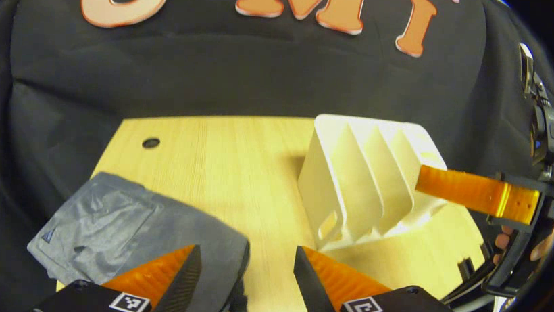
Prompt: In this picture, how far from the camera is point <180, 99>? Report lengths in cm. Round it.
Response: 63 cm.

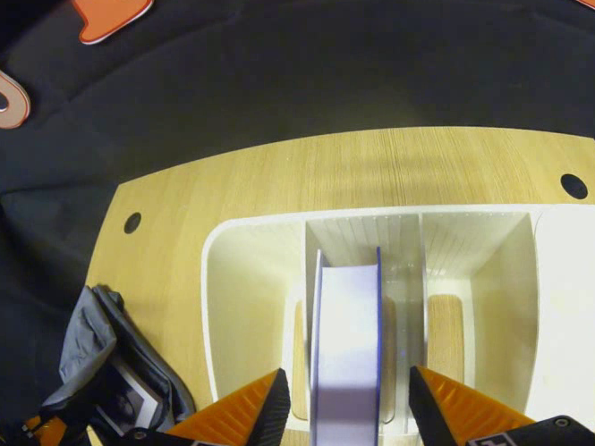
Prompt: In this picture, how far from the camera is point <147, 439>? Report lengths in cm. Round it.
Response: 6 cm.

